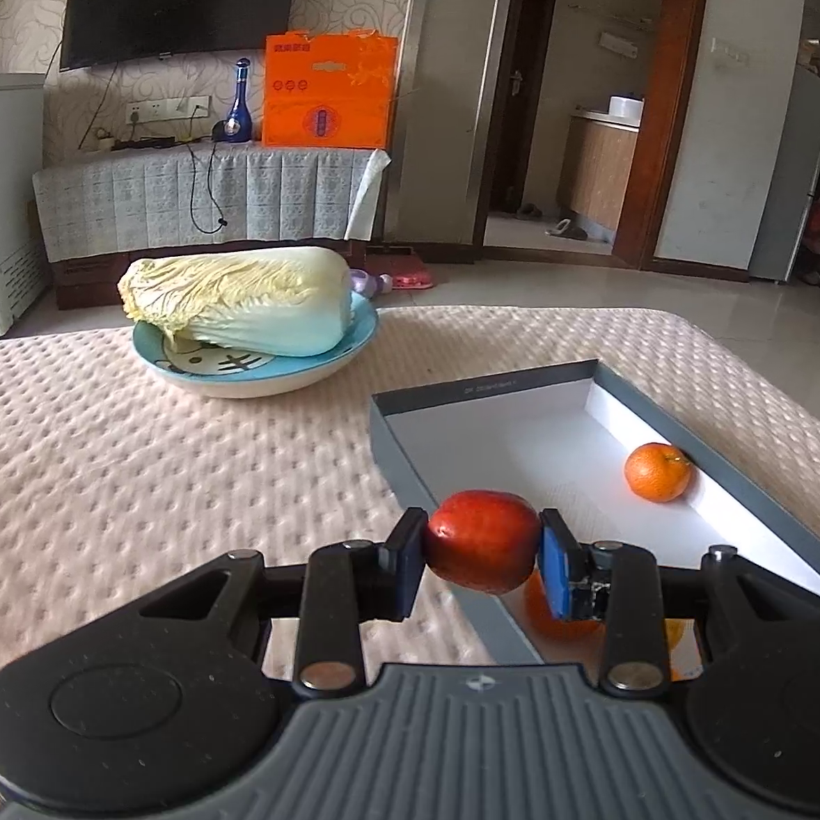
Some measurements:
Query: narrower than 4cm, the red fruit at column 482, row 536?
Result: yes
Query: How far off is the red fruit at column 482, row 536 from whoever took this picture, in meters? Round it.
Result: 0.13m
